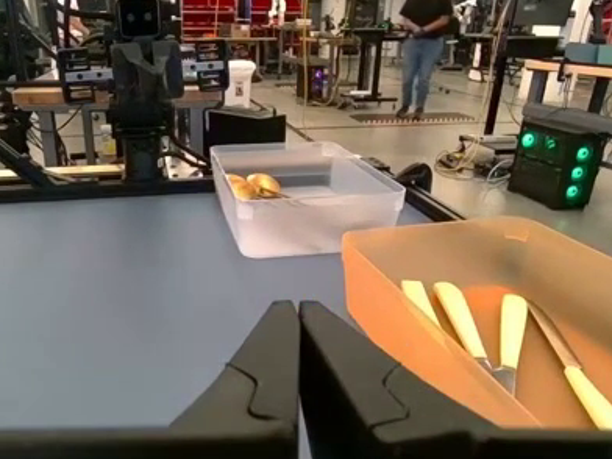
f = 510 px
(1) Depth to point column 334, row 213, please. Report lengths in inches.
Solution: 20.8 inches or so.
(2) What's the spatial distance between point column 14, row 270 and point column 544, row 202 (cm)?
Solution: 345.0 centimeters
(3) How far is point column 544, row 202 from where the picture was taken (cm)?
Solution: Close to 341.9 centimeters.
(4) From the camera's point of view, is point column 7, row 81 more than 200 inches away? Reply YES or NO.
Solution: NO
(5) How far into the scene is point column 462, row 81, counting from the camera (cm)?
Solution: I'd estimate 542.0 centimeters.
